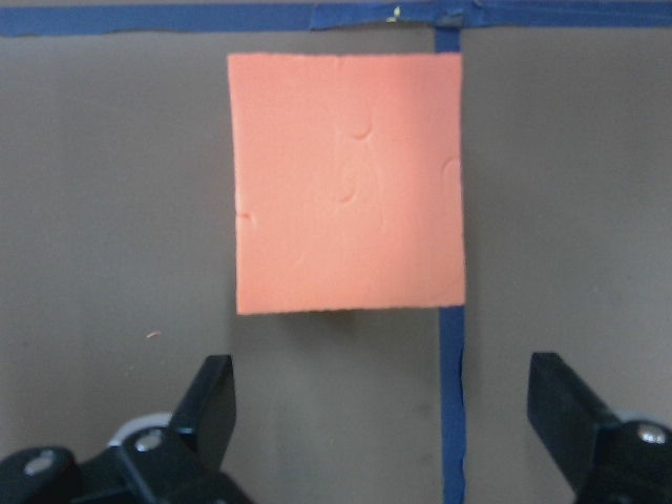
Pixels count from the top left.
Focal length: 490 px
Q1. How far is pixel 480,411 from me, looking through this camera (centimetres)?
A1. That's 20.0 cm.

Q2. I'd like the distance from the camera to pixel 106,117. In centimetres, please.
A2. Somewhere near 17.8 cm.

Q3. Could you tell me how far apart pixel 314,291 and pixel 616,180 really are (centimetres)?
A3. Best guess: 14.3 cm.

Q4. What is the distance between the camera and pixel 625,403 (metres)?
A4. Somewhere near 0.206 m.

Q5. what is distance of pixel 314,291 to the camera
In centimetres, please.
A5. Roughly 12.8 cm.

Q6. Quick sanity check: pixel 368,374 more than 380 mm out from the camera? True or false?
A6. False

